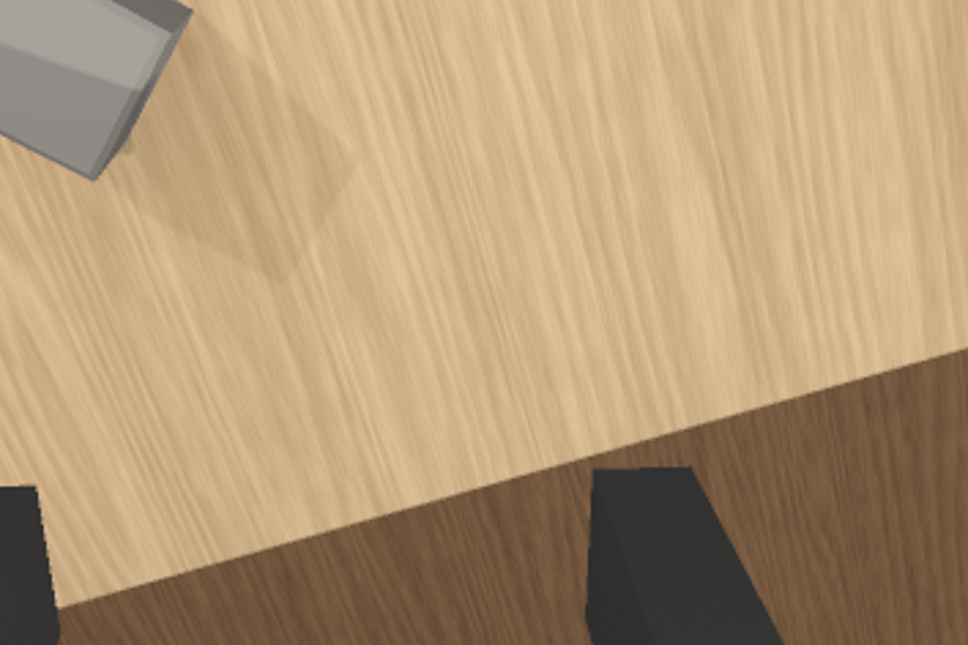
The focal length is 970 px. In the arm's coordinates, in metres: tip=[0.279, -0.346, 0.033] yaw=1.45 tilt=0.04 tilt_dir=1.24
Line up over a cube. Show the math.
Cube: pixel (61, 53)
Going straight down, the gripper lands at: (327, 242)
Gap right in the image ≈ -0.045 m
Gap up in the image ≈ 0.051 m
Image right, in the arm's axes = (cos(yaw), sin(yaw)) = (cos(1.45), sin(1.45)) = (0.121, 0.993)
Image up, in the arm's axes = (-sin(yaw), cos(yaw)) = (-0.993, 0.121)
Move = gap right × image right + gap up × image up = -0.045 × (0.121, 0.993) + 0.051 × (-0.993, 0.121) = (-0.056, -0.039) m
Target = tip + move = (0.279, -0.346) + (-0.056, -0.039) = (0.223, -0.385) m
Length of the move = √((-0.056)² + (-0.039)²) = 0.068 m
Lined up before moving (within 0.02 m)? 0.068 ≥ 0.02, so no
